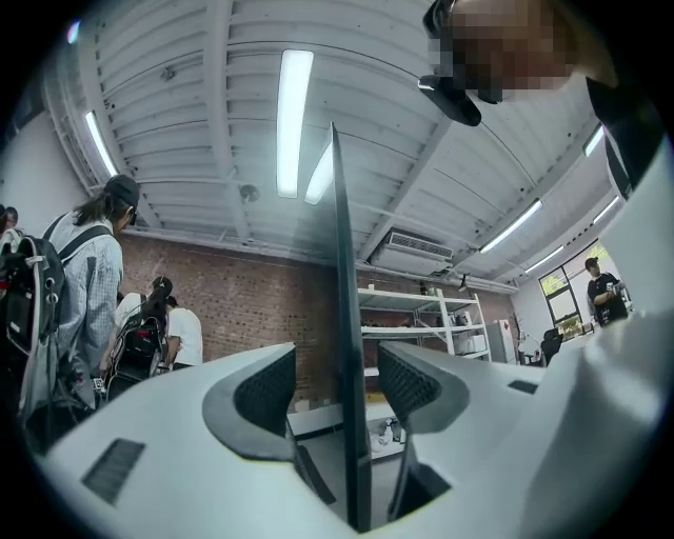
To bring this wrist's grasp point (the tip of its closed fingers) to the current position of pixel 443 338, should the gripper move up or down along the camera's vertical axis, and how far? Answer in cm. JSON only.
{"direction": "down", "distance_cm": 90.5}

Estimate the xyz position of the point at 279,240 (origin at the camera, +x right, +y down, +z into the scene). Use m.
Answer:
(-0.995, -0.468, 2.686)

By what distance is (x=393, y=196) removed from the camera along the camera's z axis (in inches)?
72.70

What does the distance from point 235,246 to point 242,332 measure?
4.240 feet

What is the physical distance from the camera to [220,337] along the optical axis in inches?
66.30

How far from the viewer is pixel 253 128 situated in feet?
3.829

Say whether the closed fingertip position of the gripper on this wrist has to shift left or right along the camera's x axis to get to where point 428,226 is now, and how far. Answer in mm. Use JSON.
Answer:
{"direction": "right", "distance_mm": 1307}

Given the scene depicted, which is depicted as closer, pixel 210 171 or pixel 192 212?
pixel 210 171

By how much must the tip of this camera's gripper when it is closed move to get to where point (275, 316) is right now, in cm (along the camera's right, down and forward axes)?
(-82.1, 60.8, 188.8)

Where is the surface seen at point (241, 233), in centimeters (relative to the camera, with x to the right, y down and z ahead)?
(-150.0, -54.0, 228.1)

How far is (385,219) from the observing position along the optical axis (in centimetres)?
201.6

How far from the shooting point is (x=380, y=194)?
1831 mm

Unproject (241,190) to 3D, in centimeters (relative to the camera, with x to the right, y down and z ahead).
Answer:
(-93.7, -76.6, 135.1)

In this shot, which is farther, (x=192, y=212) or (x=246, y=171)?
(x=192, y=212)

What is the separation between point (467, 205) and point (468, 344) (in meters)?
1.979

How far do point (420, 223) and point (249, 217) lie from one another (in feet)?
8.146

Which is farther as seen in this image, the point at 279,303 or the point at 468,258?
the point at 468,258

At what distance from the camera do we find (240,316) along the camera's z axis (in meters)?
1.881

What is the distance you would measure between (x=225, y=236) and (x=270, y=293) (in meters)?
1.259

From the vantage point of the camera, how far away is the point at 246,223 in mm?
2328

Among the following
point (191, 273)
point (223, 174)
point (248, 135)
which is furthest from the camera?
point (191, 273)

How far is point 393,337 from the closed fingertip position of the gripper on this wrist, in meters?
2.407

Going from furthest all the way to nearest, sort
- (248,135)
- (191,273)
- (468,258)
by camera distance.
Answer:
(468,258) > (191,273) > (248,135)

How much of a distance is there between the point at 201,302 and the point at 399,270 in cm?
317.5

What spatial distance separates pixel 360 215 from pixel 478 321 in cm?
263.2

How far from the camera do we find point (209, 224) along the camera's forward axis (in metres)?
2.328

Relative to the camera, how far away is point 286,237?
260.6 cm
